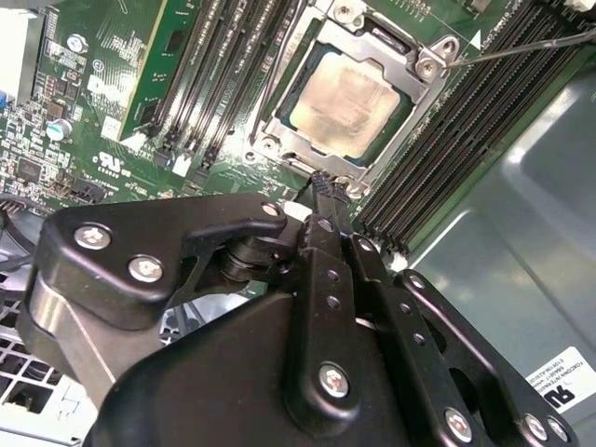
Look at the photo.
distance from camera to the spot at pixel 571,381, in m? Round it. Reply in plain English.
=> The spot at pixel 571,381 lies at roughly 0.13 m from the camera.
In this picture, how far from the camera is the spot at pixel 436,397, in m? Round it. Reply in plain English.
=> The spot at pixel 436,397 appears at a camera distance of 0.07 m.
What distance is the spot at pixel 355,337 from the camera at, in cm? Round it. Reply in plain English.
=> The estimated depth of the spot at pixel 355,337 from the camera is 8 cm.
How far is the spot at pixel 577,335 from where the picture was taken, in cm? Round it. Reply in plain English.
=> From the lens, the spot at pixel 577,335 is about 13 cm away.
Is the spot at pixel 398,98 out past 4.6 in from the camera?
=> Yes
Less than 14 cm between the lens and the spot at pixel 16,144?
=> No
